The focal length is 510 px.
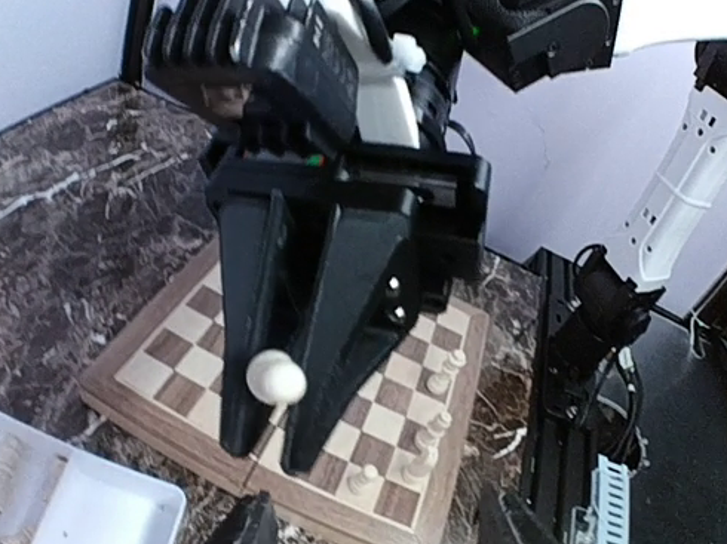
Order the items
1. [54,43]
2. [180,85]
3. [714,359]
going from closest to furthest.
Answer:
[180,85]
[54,43]
[714,359]

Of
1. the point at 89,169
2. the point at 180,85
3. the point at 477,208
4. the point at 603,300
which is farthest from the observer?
the point at 89,169

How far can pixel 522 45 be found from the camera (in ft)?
0.610

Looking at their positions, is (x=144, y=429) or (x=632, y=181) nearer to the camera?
(x=144, y=429)

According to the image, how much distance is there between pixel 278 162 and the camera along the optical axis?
0.527 ft

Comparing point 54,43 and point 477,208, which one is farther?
point 54,43

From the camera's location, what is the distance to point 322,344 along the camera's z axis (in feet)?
0.459

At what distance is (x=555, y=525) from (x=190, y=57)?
0.457 metres

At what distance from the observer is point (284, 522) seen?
33.1 cm

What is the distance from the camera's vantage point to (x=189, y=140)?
639 mm

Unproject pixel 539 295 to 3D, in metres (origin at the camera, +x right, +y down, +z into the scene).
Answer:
(0.227, 0.032, 0.634)

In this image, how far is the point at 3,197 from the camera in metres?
0.451

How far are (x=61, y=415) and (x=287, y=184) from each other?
0.973 feet

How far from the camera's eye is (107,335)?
0.391 meters

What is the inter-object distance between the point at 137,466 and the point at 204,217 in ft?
0.964

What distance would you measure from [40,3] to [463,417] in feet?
2.279

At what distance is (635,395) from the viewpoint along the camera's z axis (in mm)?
520

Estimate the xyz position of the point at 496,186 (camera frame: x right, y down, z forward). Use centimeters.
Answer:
(18.9, -12.2, 70.3)

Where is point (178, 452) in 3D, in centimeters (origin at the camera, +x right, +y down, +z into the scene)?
(-12.7, 12.6, 32.3)

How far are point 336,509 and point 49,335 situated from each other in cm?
26.8

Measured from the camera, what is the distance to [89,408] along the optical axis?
1.114 ft

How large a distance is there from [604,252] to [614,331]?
0.262 feet

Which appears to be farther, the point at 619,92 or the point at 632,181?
the point at 632,181
